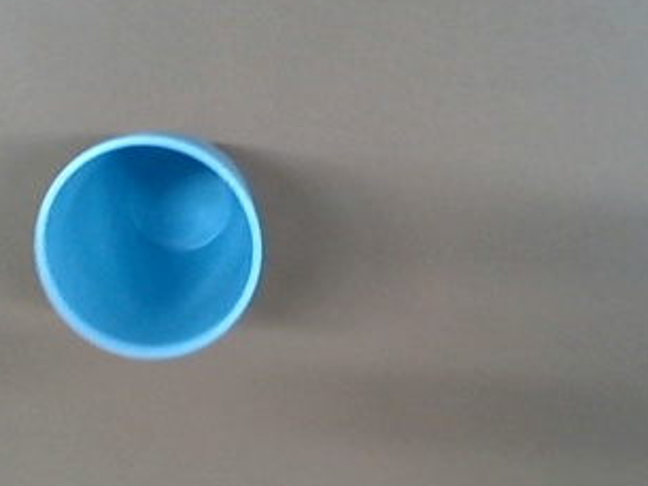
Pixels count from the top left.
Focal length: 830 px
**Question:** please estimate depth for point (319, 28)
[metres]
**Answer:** 0.368

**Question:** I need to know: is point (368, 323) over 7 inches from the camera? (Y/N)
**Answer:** Y

